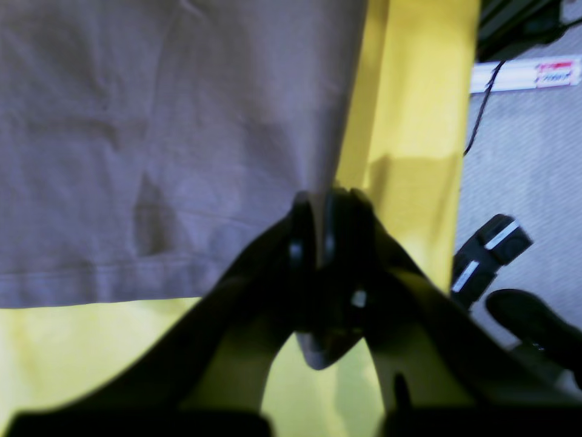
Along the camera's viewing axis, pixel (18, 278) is 18.9 cm out.
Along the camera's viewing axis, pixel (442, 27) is 14.0 cm out.
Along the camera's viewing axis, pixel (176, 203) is 16.8 cm out.
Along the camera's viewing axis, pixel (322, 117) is 14.0 cm out.
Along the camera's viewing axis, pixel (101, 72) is 16.4 cm out.
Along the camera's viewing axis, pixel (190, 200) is 16.3 cm out.
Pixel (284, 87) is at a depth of 14.2 cm.
